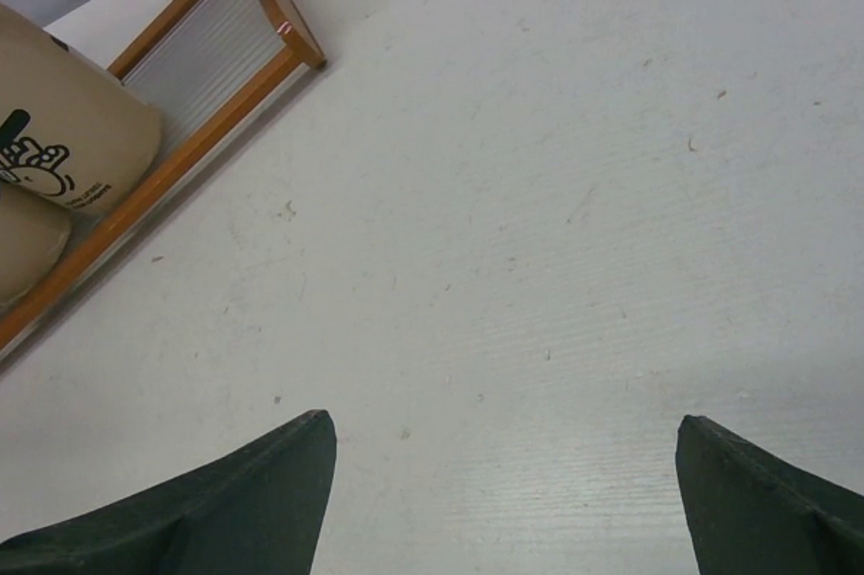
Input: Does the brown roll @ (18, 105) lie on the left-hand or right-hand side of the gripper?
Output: left
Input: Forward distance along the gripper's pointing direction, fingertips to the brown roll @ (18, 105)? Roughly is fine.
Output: 28 centimeters
